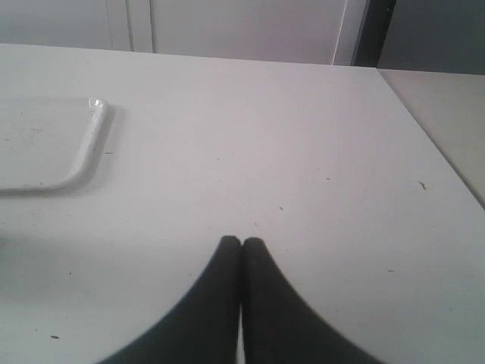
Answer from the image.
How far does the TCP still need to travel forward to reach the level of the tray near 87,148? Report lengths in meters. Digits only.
0.307
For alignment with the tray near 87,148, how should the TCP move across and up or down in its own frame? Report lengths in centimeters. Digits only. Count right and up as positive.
(-17.1, -5.8)
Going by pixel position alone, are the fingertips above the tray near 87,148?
no
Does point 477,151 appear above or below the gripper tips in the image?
above
